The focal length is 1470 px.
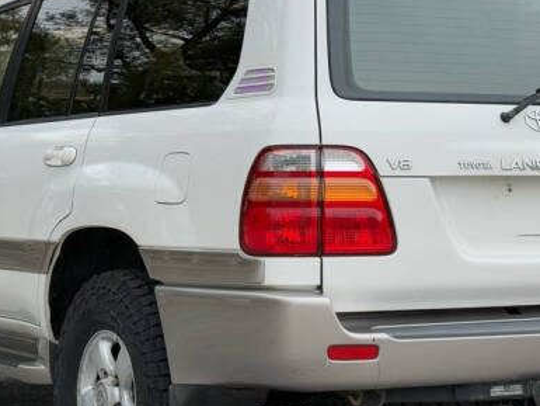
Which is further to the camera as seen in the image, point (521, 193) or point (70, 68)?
point (70, 68)

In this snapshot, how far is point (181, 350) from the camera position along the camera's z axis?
4.55 meters

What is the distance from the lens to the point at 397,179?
442 cm

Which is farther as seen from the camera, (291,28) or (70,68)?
(70,68)

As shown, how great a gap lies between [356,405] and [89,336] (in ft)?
3.59

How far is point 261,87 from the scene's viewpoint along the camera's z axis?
451 cm

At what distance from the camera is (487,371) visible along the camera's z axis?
4.45 meters

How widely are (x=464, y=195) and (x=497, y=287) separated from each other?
0.30m

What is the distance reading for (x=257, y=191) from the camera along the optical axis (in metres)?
4.35

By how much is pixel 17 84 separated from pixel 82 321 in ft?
4.49

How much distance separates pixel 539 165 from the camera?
463 cm

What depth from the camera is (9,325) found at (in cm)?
578

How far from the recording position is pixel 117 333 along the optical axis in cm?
489

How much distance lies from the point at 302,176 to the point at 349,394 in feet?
2.29

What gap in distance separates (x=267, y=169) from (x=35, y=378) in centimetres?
167

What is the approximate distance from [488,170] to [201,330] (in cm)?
101

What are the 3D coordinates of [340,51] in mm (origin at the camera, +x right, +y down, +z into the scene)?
(217, -468, 4515)

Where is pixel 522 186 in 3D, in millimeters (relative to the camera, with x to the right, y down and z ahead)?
(796, -54, 4638)

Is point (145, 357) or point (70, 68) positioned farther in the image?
point (70, 68)

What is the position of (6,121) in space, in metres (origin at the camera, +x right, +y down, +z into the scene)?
(-1.09, -0.34, 6.04)

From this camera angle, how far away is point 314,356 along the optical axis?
13.9ft
